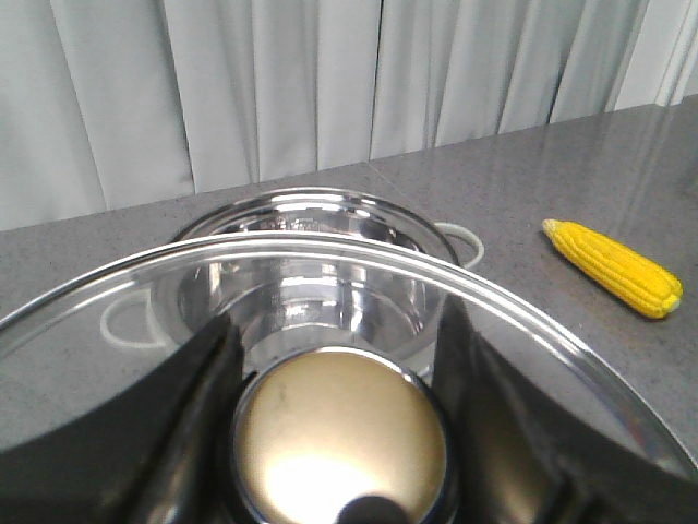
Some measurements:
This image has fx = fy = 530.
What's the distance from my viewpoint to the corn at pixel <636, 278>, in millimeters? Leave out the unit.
564
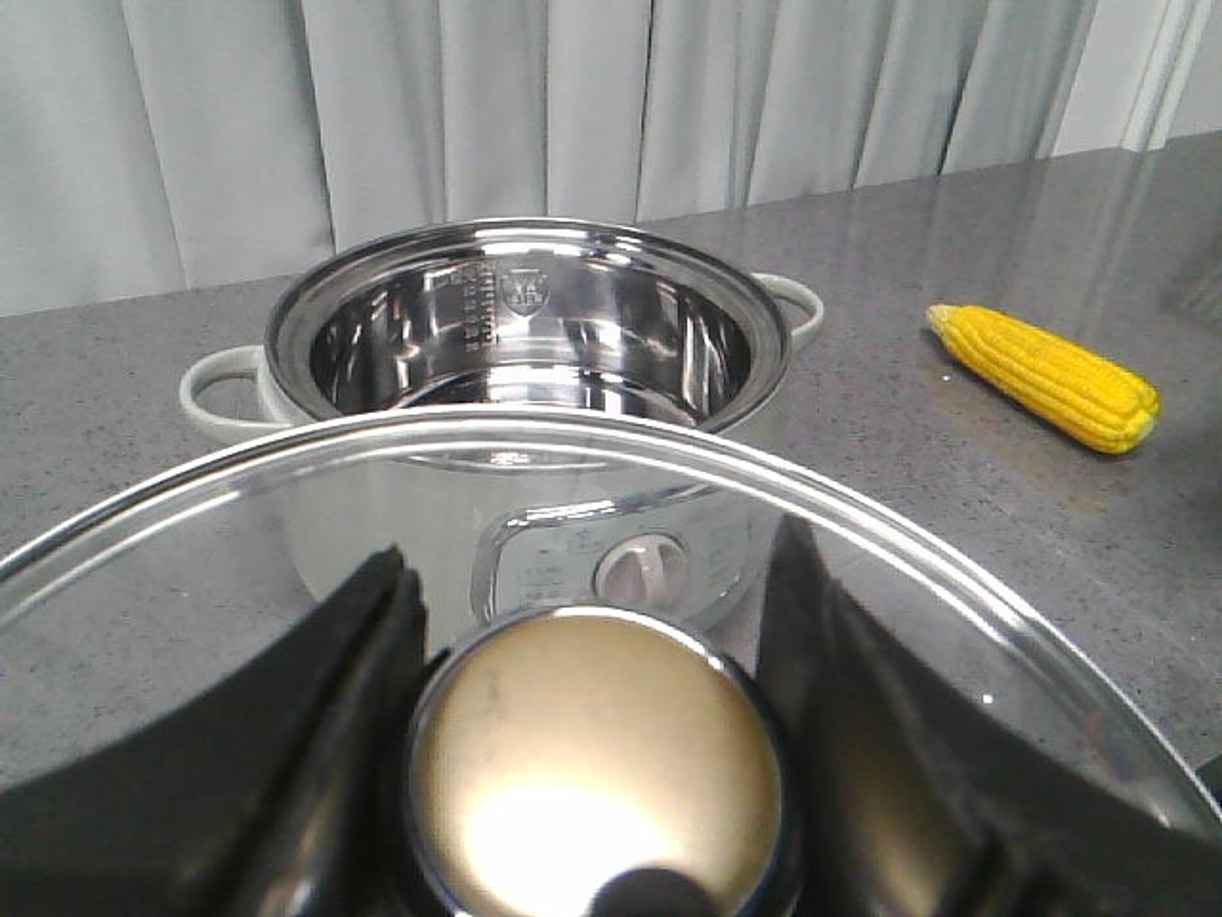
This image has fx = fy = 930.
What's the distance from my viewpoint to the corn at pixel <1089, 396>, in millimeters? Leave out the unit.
578
